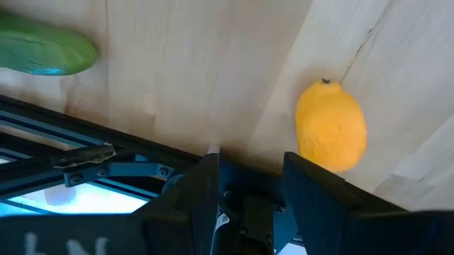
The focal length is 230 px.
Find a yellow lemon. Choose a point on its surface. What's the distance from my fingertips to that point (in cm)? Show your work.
Where the fingertips would meet: pixel (247, 165), depth: about 10.9 cm
Yellow lemon: pixel (331, 134), depth: about 15.7 cm
Forward = object depth - fingertip depth = 15.7 - 10.9 = 4.8 cm
Right of the fingertips: about 6.2 cm
Down from the fingertips: about -1.3 cm
Straight-line distance = sqrt(forward^2 + right^2 + down^2) = sqrt(4.8^2 + 6.2^2 + (-1.3)^2) = 7.9 cm
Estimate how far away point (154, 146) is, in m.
0.23
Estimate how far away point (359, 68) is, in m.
0.17
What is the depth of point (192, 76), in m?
0.19
